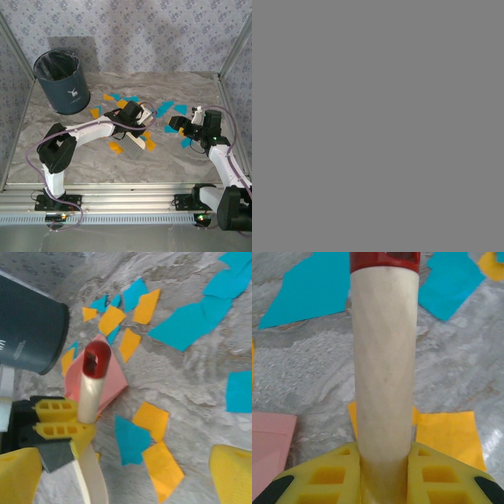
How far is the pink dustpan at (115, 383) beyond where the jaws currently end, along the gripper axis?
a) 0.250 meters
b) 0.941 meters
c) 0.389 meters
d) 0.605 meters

a

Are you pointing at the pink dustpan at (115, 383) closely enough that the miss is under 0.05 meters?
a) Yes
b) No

b

